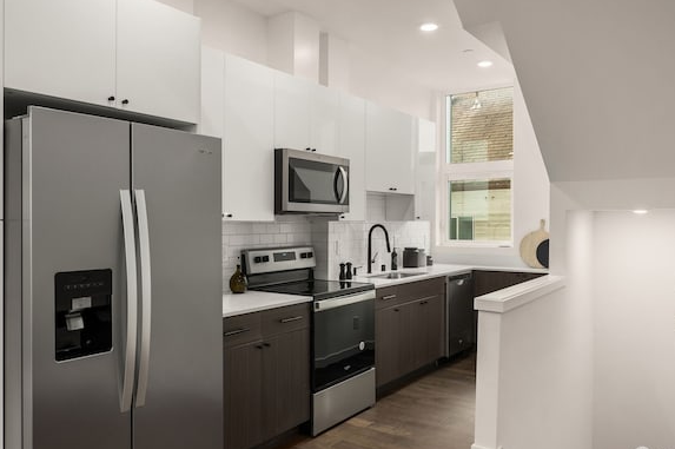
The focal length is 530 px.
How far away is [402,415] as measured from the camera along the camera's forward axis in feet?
12.8

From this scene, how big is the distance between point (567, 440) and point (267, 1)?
3.82 metres

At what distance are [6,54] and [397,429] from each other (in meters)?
3.07

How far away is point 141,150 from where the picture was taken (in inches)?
89.0

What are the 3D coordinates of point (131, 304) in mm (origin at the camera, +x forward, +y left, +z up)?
(2141, 825, -321)

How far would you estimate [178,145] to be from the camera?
95.2 inches

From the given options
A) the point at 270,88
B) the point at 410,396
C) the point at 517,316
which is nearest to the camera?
the point at 517,316

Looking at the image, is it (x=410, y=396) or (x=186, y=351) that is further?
(x=410, y=396)

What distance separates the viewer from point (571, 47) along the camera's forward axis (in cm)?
269

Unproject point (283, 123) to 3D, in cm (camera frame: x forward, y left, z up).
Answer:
(370, 38, 70)

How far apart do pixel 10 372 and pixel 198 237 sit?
0.90 meters

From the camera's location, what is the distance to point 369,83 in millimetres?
5326

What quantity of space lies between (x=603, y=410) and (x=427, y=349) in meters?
1.51

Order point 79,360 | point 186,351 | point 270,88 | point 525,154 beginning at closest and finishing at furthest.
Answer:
point 79,360
point 186,351
point 270,88
point 525,154

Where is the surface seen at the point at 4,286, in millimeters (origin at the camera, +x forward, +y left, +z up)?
(2033, 1264, -237)

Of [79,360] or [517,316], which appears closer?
[79,360]

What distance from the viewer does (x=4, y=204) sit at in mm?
2033

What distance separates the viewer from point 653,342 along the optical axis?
4.17m

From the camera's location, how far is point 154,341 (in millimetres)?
2296

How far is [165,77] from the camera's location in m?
2.56

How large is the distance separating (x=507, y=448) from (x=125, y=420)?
1911 millimetres

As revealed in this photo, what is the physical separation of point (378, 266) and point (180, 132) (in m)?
3.22

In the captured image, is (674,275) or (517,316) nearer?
(517,316)
